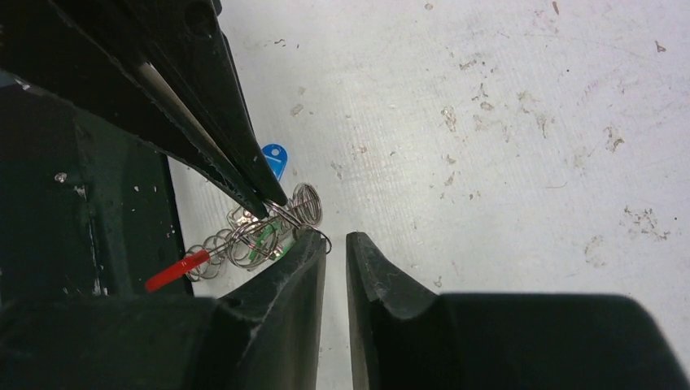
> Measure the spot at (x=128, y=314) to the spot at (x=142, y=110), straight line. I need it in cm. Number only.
7.8
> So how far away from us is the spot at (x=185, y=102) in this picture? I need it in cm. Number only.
10.2
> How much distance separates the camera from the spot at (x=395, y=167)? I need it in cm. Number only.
27.8
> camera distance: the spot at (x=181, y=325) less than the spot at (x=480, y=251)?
yes
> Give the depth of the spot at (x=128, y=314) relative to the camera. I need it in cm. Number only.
3.3
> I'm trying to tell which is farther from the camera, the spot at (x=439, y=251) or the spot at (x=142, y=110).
spot at (x=439, y=251)
